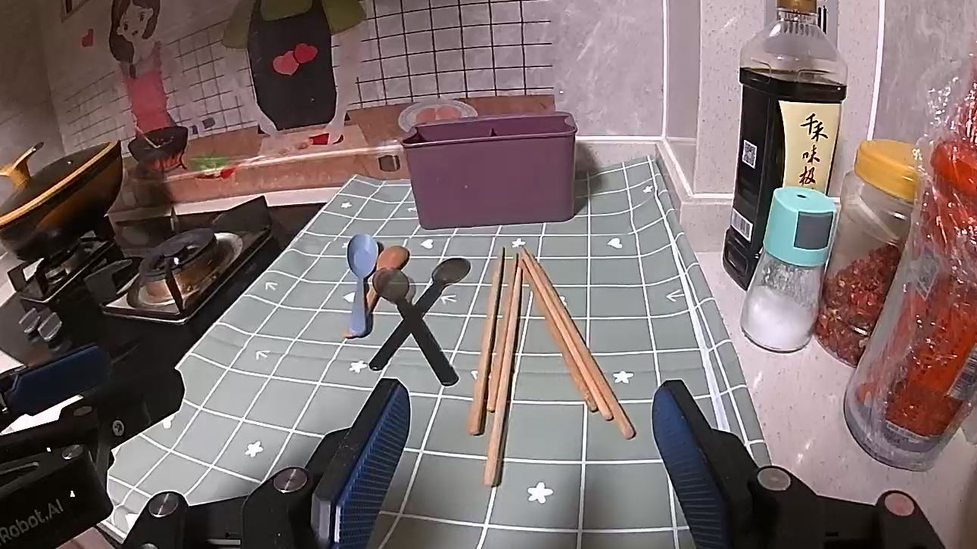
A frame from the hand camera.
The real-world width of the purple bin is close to 179 mm.
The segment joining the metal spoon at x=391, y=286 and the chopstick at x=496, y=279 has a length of 103 mm.
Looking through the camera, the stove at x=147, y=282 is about 426 mm away.
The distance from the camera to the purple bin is 492 mm.
